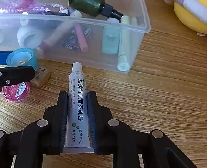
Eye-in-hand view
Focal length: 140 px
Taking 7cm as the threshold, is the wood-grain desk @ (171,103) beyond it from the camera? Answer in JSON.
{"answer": true}
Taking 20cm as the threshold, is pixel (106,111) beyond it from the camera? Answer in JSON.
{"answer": false}
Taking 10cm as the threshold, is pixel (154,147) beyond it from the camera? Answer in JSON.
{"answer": false}
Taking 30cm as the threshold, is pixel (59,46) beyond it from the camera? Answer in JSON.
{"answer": false}
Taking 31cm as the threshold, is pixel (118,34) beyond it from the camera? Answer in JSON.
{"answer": false}
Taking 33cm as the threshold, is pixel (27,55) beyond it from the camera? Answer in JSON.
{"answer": false}
